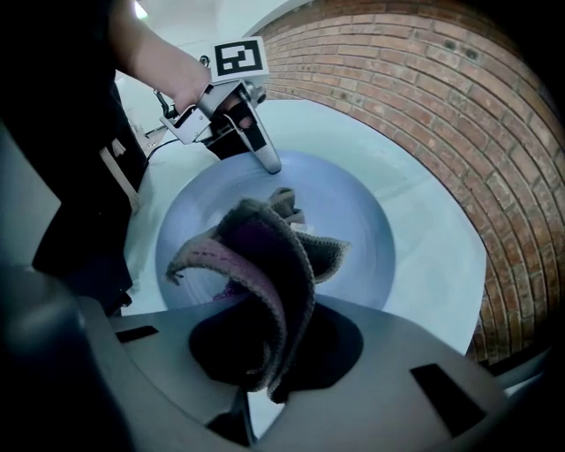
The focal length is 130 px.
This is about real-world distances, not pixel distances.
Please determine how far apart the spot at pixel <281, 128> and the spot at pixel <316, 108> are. Measured point to point, the spot at pixel <281, 128> and the spot at pixel <316, 108> are 39.4 cm apart.
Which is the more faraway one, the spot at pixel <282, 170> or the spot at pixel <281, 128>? Comparing the spot at pixel <282, 170> with the spot at pixel <281, 128>, the object at greater depth is the spot at pixel <281, 128>.
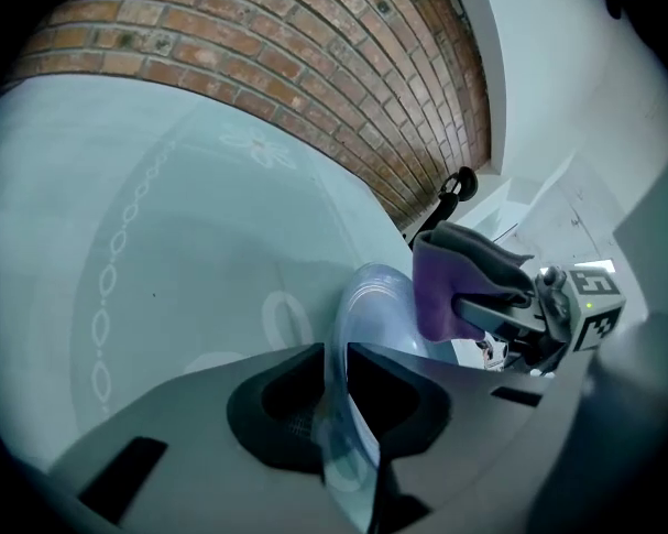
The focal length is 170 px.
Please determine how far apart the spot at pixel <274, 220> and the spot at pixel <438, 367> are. Measured point to point, the spot at pixel <274, 220> and the spot at pixel <438, 367> are 18.7 cm apart.
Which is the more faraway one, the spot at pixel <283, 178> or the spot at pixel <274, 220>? Comparing the spot at pixel <283, 178> with the spot at pixel <274, 220>, the object at greater depth is the spot at pixel <283, 178>.
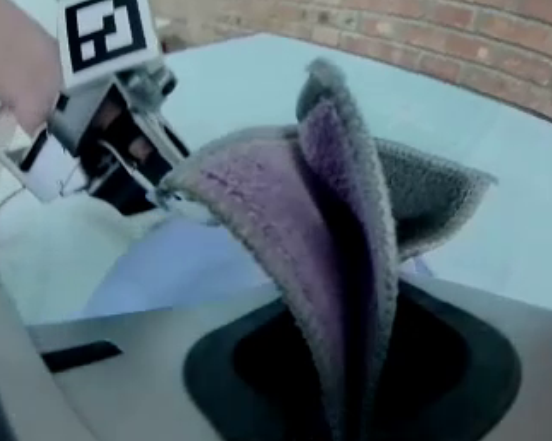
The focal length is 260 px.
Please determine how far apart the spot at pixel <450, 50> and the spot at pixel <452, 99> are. Measured point to point, the spot at pixel <450, 50> and the spot at pixel <452, 99> are 13.4 cm apart.
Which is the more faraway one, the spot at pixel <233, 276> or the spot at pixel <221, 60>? Comparing the spot at pixel <233, 276> with the spot at pixel <221, 60>, the object at greater depth is the spot at pixel <221, 60>.
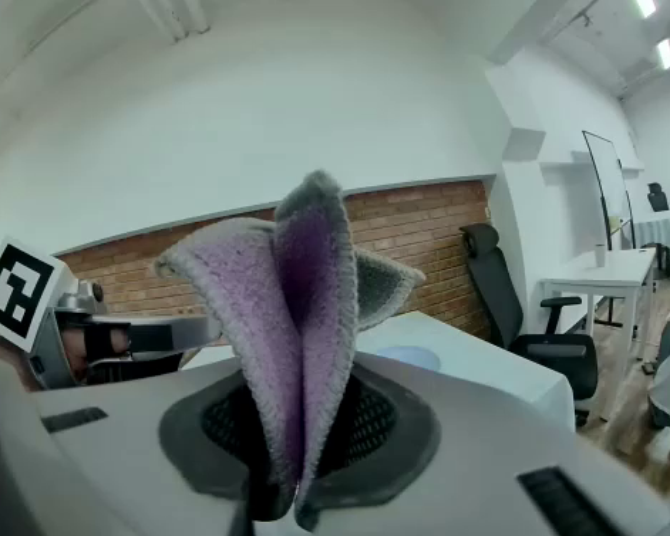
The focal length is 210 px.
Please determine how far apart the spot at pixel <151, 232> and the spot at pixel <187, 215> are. Measured point to point, the spot at pixel <151, 232> and the spot at pixel <187, 215> are 34.2 cm apart.
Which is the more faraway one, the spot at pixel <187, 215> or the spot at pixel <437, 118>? Comparing the spot at pixel <187, 215> with the spot at pixel <437, 118>, the object at greater depth is the spot at pixel <437, 118>.
